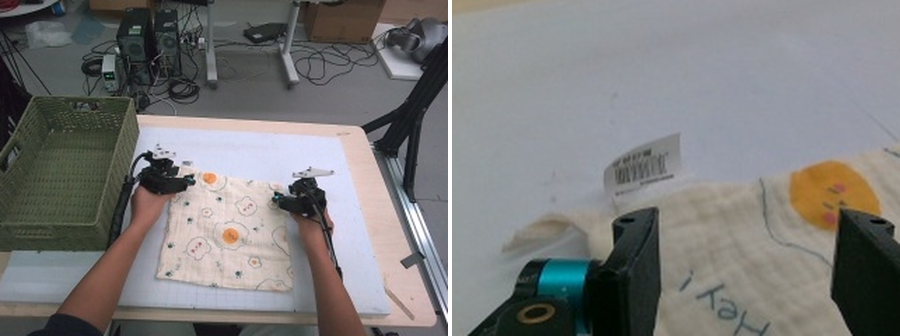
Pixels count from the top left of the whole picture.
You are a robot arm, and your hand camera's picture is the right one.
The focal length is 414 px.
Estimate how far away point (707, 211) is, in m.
0.158
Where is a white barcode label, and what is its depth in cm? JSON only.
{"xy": [644, 166], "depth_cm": 16.7}
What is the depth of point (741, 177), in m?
0.169
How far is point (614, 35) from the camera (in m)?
0.216
